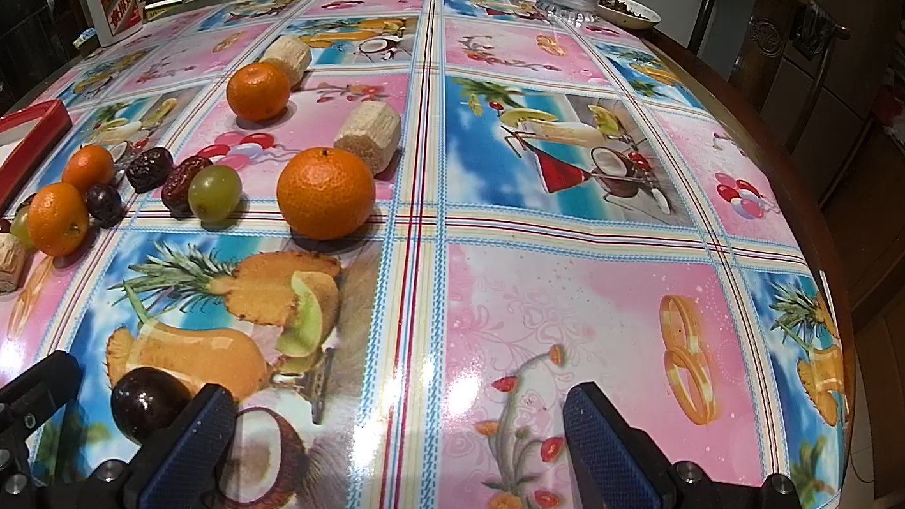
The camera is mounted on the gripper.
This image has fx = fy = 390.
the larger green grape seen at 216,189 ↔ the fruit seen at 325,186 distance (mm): 51
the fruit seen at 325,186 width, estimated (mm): 36
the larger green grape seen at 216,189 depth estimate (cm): 14.4
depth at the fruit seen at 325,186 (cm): 13.1
